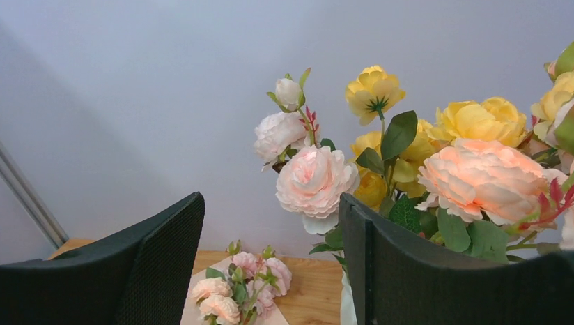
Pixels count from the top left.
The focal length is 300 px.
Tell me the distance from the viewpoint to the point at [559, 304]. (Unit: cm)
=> approx. 3 centimeters
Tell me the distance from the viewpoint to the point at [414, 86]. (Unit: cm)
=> approx. 44 centimeters
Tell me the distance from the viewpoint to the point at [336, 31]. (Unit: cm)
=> approx. 43 centimeters
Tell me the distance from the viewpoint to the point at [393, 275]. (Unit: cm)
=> approx. 7 centimeters
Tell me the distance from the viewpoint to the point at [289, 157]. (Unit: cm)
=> approx. 30 centimeters
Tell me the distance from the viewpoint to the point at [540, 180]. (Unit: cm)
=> approx. 15 centimeters
